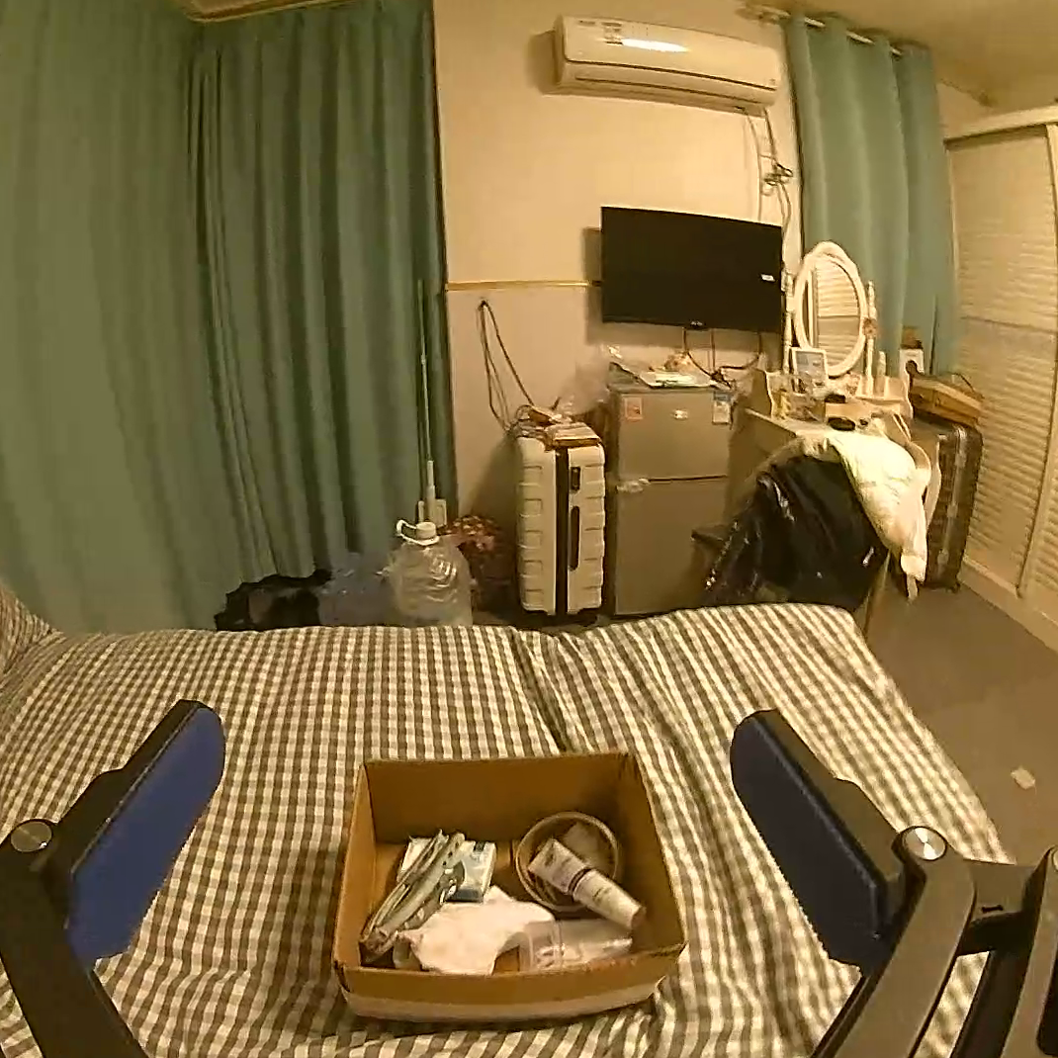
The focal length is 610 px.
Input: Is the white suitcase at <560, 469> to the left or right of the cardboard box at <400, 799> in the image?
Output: right
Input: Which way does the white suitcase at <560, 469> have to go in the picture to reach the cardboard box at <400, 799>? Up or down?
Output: down
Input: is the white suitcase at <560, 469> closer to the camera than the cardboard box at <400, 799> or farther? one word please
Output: farther
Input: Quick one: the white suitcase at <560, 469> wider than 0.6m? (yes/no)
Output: no
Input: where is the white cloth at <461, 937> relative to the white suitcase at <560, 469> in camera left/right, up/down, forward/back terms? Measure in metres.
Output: 0.260m left, 0.460m down, 1.513m back
